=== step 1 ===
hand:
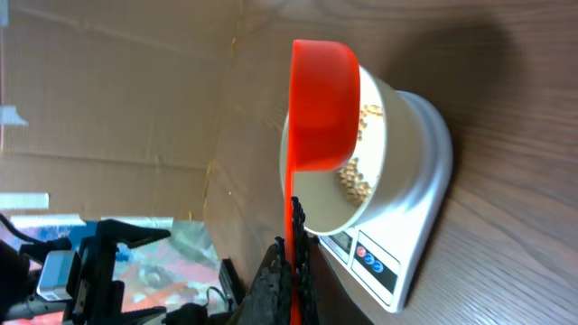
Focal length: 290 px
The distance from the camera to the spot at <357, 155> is 326 millimetres.
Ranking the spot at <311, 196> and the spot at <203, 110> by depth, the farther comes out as the spot at <203, 110>.
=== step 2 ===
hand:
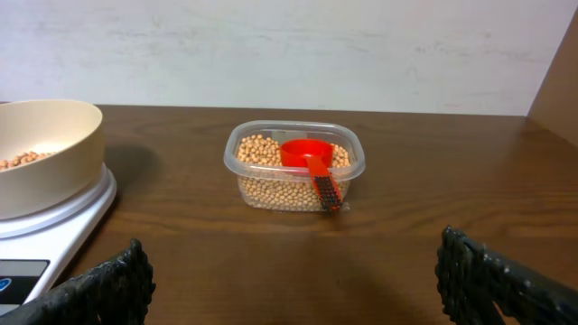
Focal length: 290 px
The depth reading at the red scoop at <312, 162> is 308 millimetres.
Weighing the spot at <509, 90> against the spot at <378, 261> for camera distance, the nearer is the spot at <378, 261>.
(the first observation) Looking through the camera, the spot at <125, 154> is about 935 millimetres away.
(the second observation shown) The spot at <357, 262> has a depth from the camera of 295 millimetres.
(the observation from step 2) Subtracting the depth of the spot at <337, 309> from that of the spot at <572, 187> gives 166 millimetres.
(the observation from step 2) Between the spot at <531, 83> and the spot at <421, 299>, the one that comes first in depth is the spot at <421, 299>.
